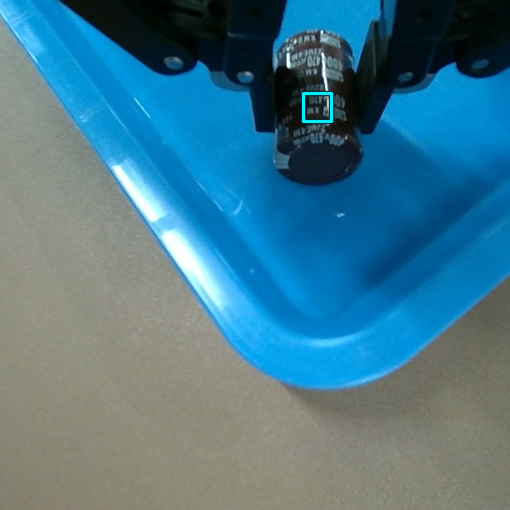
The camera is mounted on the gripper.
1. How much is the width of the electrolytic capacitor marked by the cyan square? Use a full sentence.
The electrolytic capacitor marked by the cyan square measures 2.7 centimeters across.
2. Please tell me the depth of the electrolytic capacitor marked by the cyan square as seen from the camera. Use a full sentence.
Looking through the camera, the electrolytic capacitor marked by the cyan square is about 13.2 centimeters away.
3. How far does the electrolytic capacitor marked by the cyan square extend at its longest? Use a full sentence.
Judging from the image, the electrolytic capacitor marked by the cyan square is about 5.3 centimeters long.
